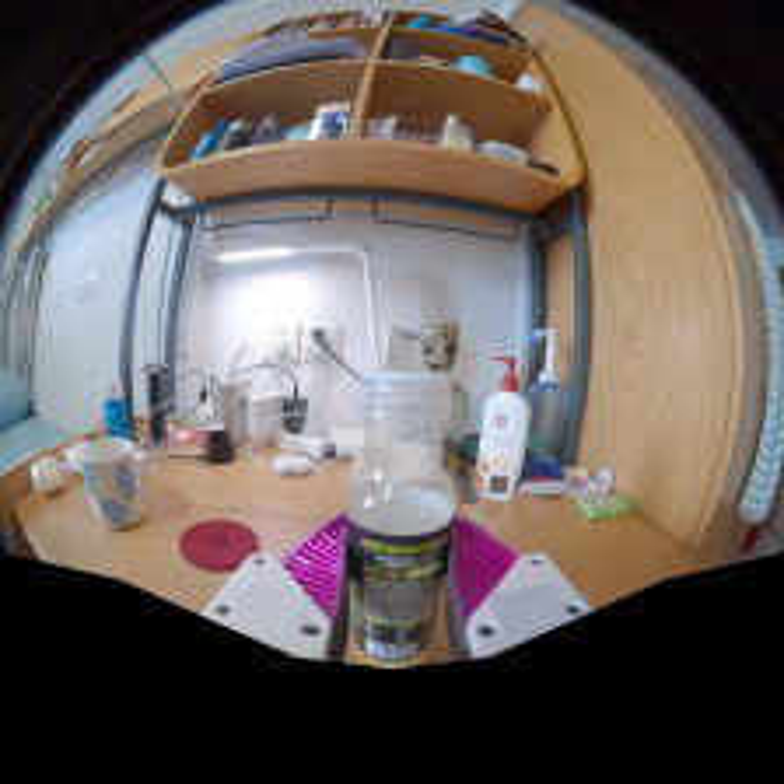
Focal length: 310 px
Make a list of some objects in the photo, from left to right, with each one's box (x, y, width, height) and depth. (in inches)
- black cylindrical bottle: [144, 364, 24, 80]; 17.3 in
- red round coaster: [178, 518, 81, 52]; 9.4 in
- white power adapter: [248, 392, 36, 46]; 21.0 in
- white pump bottle: [476, 357, 56, 126]; 17.1 in
- blue bottle: [528, 329, 36, 129]; 23.2 in
- green soap packet: [578, 494, 56, 24]; 12.8 in

